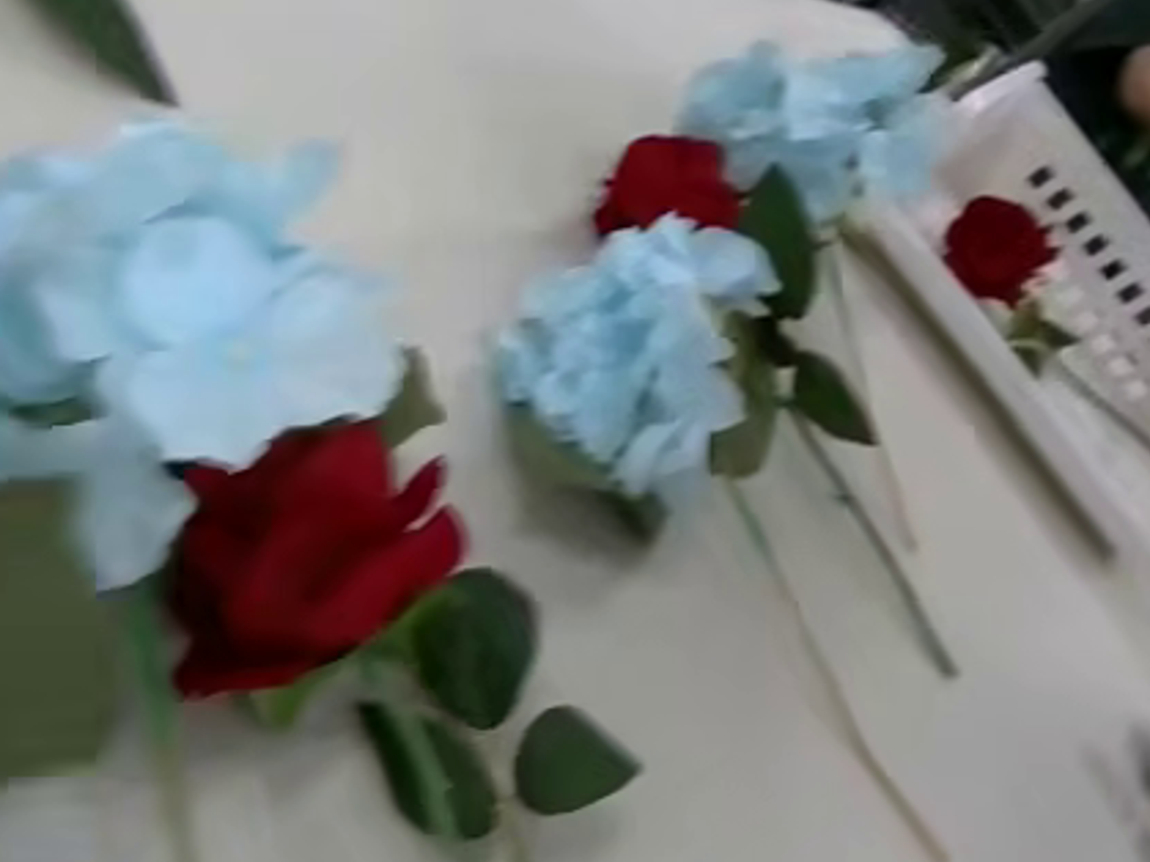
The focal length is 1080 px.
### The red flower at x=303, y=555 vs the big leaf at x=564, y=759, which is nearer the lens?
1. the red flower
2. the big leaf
1

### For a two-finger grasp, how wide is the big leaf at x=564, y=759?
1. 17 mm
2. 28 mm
2

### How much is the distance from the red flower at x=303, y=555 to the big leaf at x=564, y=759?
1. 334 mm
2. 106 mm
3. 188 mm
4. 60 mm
2

